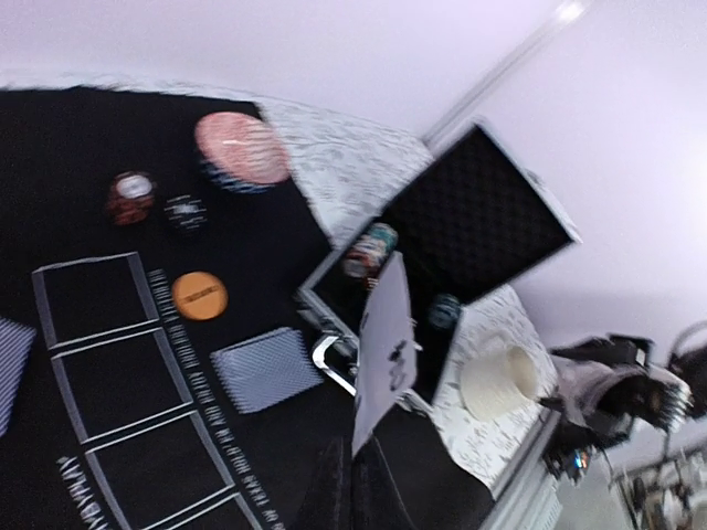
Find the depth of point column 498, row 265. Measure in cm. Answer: 50.6 centimeters
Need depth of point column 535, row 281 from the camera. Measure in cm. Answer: 83.5 centimeters
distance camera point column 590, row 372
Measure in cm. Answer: 23.9 centimeters
